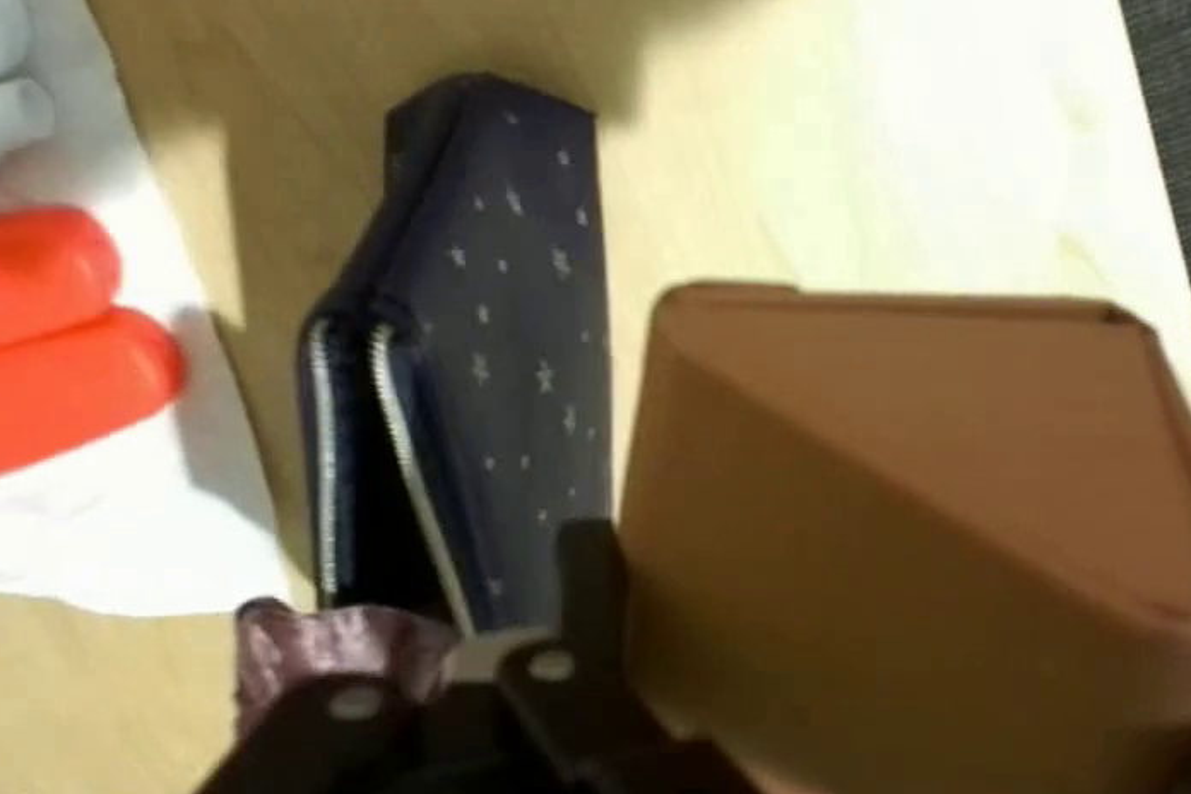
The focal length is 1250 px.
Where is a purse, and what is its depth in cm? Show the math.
Position in the image: (517, 296)
Endpoints: (454, 77), (454, 618)
Apparent size = 618 - 77 = 541 px
Physical size ≈ 13.4 cm
Depth = focal length · physical size / apparent size = 1250 · 13.4 / 541 = 31.0 cm
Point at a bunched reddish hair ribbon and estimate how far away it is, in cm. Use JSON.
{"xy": [329, 644], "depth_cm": 26.2}
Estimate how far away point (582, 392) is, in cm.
34.0
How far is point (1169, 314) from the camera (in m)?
0.355
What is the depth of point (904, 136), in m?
0.338
